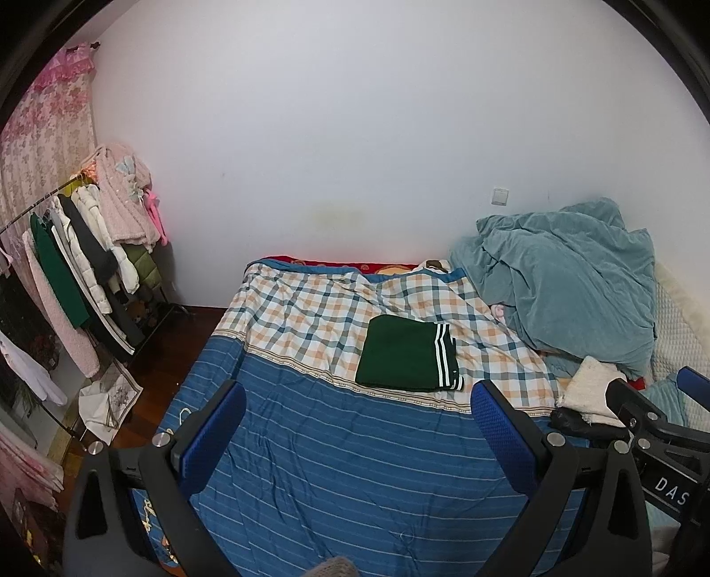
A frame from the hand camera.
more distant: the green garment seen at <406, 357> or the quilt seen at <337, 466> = the green garment
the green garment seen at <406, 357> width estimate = 13 inches
